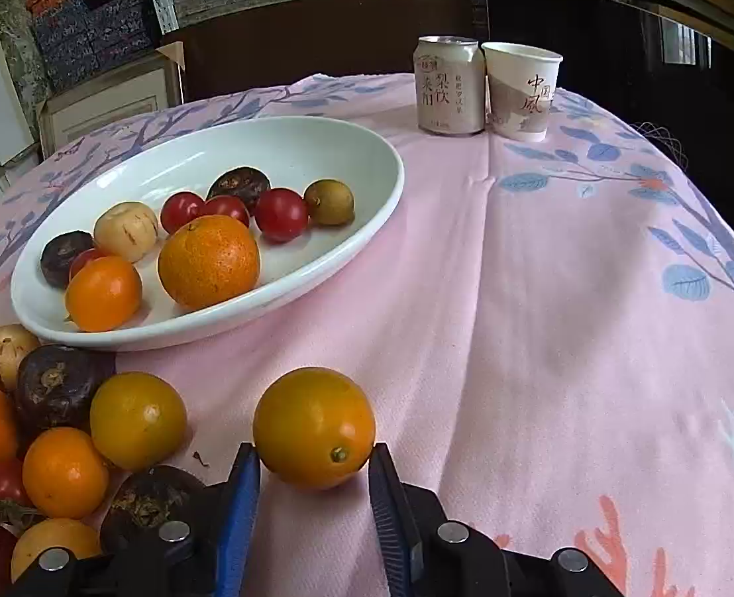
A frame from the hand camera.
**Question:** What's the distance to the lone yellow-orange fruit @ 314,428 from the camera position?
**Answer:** Looking through the camera, the lone yellow-orange fruit @ 314,428 is about 4 in away.

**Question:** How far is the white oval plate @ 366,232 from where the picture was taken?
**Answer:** The distance between the lens and the white oval plate @ 366,232 is 7 in.

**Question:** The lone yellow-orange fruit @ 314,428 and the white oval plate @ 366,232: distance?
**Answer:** A straight line from the lone yellow-orange fruit @ 314,428 to the white oval plate @ 366,232 would be 4 in long.

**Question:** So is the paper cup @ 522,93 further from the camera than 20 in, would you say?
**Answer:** No

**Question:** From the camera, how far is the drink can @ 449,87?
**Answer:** The distance between the lens and the drink can @ 449,87 is 12 in.

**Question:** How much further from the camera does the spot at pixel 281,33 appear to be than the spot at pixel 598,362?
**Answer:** Relative to the camera, the spot at pixel 281,33 is deeper than the spot at pixel 598,362 by 32 in.

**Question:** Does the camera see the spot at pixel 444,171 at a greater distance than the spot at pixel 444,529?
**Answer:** Yes

